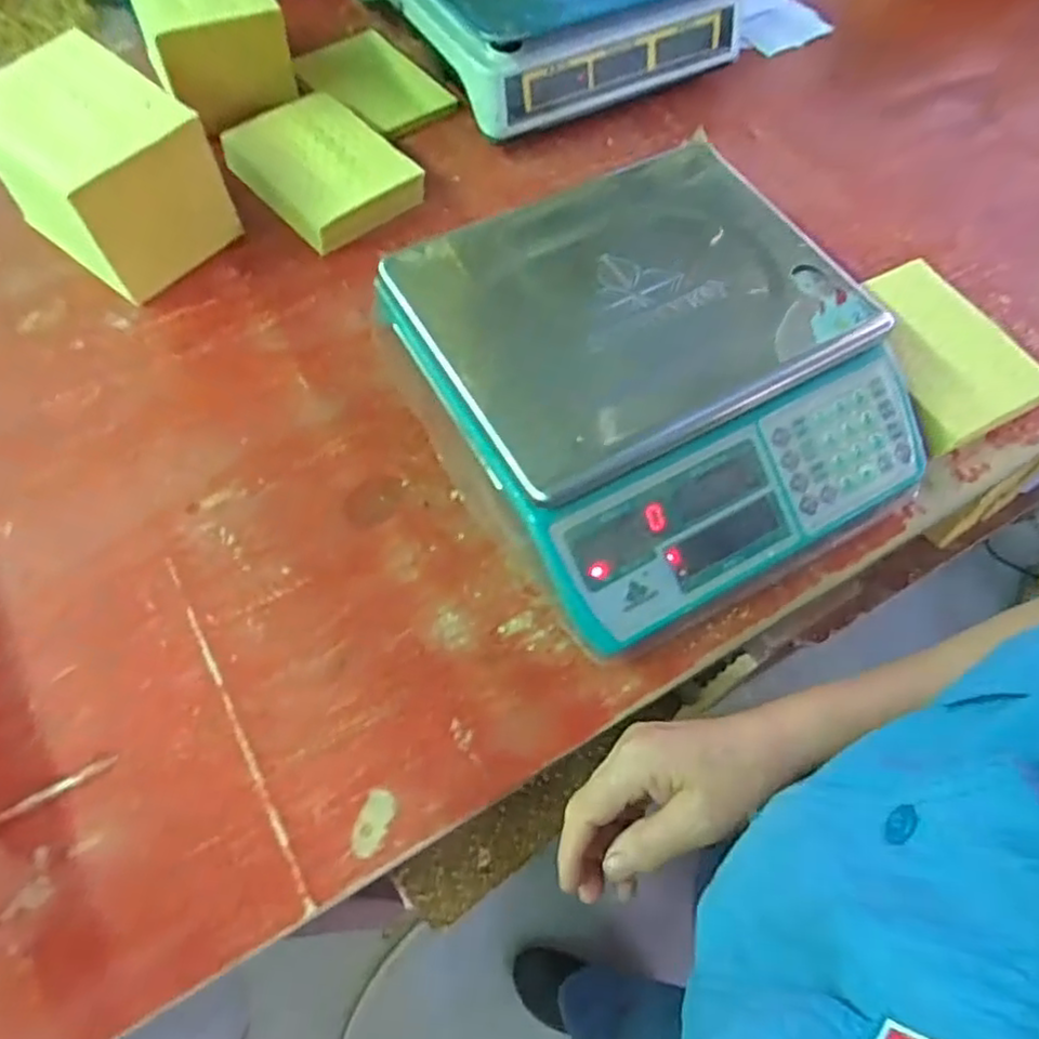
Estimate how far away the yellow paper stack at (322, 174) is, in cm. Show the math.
Edges: (220, 135), (423, 196)
Actual span ≈ 19.8 cm
Span in the image = √((423 - 220)² + (196 - 135)²) = 212 px
Focal length ≈ 730 px
Distance = focal length · actual span / span in the image = 730 · 19.8 / 212 = 68.2 cm
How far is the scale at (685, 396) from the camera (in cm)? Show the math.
Edges: (548, 197), (755, 586)
Actual span ≈ 32.7 cm
Span in the image = √((755 - 548)² + (586 - 197)²) = 441 px
Distance = focal length · actual span / span in the image = 730 · 32.7 / 441 = 54.1 cm
